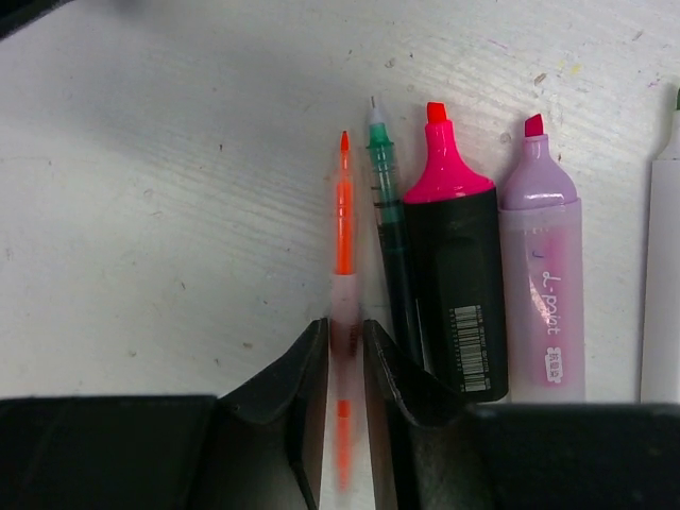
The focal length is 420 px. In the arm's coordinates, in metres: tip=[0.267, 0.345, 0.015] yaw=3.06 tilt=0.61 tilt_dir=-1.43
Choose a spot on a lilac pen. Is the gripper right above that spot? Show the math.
Lilac pen: pixel (542, 243)
Going straight down, the gripper lands at: (344, 312)
Offset right in the picture ≈ 0.061 m
Offset up in the picture ≈ 0.030 m
Picture right, in the arm's axes = (cos(yaw), sin(yaw)) = (cos(3.06), sin(3.06)) = (-0.997, 0.082)
Picture up, in the arm's axes = (-sin(yaw), cos(yaw)) = (-0.082, -0.997)
Move = offset right × picture right + offset up × picture up = 0.061 × (-0.997, 0.082) + 0.030 × (-0.082, -0.997) = (-0.063, -0.025) m
Goal = tip + move = (0.267, 0.345) + (-0.063, -0.025) = (0.204, 0.320) m
Length of the move = √((-0.063)² + (-0.025)²) = 0.068 m
Lined up (within 0.02 m)? 0.068 ≥ 0.02, so no
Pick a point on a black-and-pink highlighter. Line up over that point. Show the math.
Black-and-pink highlighter: pixel (449, 206)
Going straight down, the gripper lands at: (344, 312)
Offset right in the picture ≈ 0.033 m
Offset up in the picture ≈ 0.041 m
Picture right, in the arm's axes = (cos(yaw), sin(yaw)) = (cos(3.06), sin(3.06)) = (-0.997, 0.082)
Picture up, in the arm's axes = (-sin(yaw), cos(yaw)) = (-0.082, -0.997)
Move = offset right × picture right + offset up × picture up = 0.033 × (-0.997, 0.082) + 0.041 × (-0.082, -0.997) = (-0.036, -0.038) m
Goal = tip + move = (0.267, 0.345) + (-0.036, -0.038) = (0.231, 0.307) m
Length of the move = √((-0.036)² + (-0.038)²) = 0.052 m
Lined up to begin with (within 0.02 m)? 0.052 ≥ 0.02, so no
